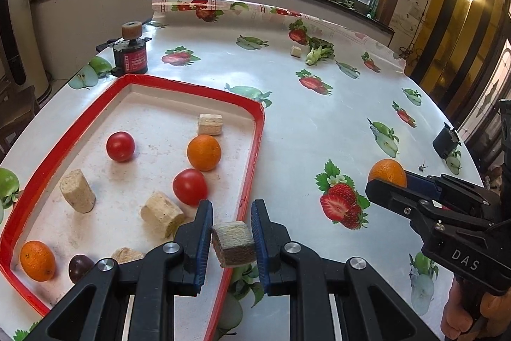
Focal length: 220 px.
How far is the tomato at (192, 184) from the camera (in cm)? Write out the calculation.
Actual span ≈ 3.0 cm
Opposite edges: (177, 198), (203, 176)
Apparent span = √((203 − 177)² + (198 − 176)²) = 34 px
Distance = focal length × actual span ÷ apparent span = 220 × 3.0 ÷ 34 = 19.4 cm
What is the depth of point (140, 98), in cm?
28.8
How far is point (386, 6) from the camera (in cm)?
88.9
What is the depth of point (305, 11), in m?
1.07
